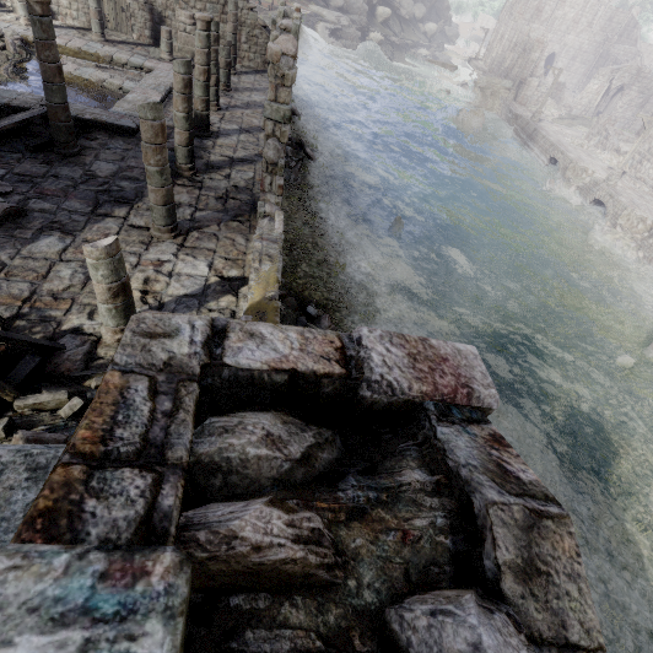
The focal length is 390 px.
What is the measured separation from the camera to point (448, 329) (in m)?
15.7

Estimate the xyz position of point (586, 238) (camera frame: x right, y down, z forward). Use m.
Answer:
(16.90, -5.75, 25.03)

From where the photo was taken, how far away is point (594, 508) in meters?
11.2

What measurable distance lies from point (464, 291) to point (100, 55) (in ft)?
68.8

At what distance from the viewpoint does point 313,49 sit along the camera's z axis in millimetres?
45436

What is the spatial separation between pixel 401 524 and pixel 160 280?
9440mm

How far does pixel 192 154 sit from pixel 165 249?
4356mm

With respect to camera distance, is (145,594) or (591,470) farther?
(591,470)

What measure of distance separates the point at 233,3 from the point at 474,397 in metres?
26.3

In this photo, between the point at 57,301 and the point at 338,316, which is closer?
the point at 57,301

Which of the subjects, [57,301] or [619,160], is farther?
[619,160]

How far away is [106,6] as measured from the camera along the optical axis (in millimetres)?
22437

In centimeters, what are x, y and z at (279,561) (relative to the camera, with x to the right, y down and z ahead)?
(-10, 51, 87)

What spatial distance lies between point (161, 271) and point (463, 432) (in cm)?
957

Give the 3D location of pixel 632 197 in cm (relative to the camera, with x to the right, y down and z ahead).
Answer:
(2212, -938, 2760)

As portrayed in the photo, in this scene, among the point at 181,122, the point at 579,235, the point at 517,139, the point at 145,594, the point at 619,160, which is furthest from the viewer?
the point at 517,139

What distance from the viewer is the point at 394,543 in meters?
1.05

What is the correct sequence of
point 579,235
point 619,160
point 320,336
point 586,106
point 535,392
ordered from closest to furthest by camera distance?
point 320,336, point 535,392, point 579,235, point 619,160, point 586,106

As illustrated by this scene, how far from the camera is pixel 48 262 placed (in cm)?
908

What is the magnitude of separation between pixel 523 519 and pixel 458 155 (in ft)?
120

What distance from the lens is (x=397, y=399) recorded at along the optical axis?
140 centimetres

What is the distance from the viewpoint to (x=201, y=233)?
1101cm

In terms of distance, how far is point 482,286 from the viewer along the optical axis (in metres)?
18.8
